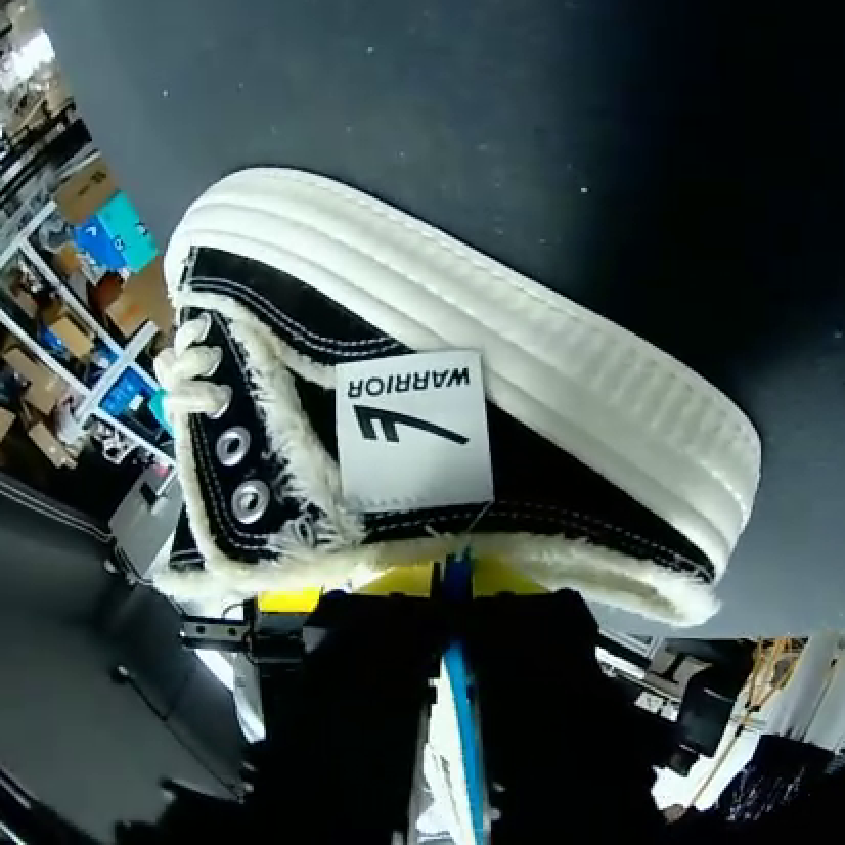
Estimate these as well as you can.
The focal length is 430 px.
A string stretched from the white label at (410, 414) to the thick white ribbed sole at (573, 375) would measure 3.9 centimeters.
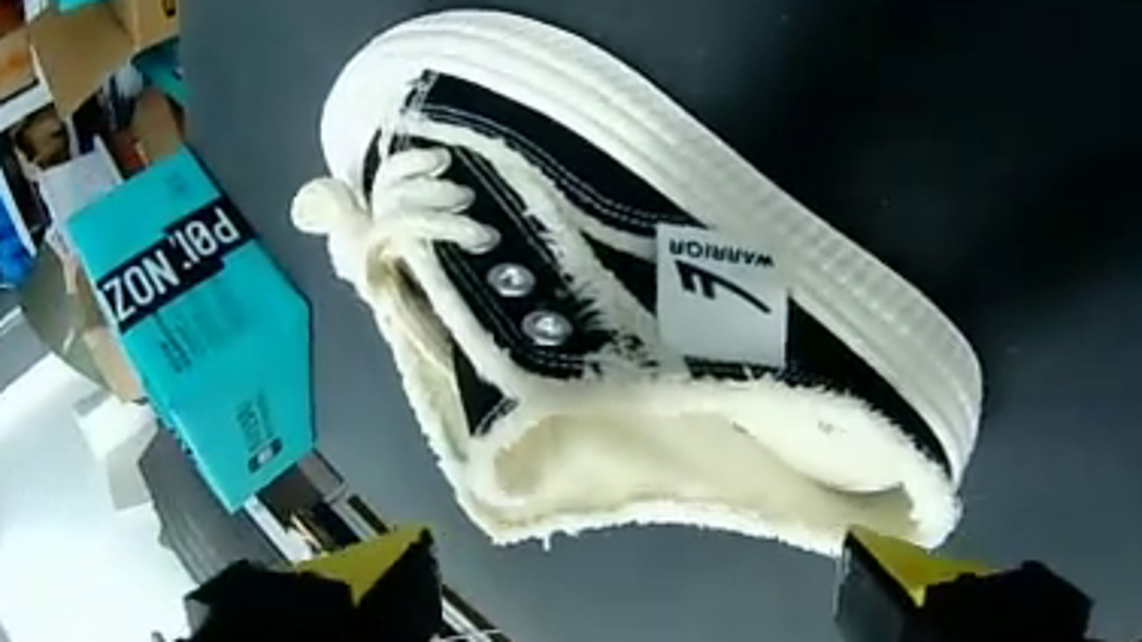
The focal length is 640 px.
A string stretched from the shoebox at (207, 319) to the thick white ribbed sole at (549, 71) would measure 39.3 centimeters.
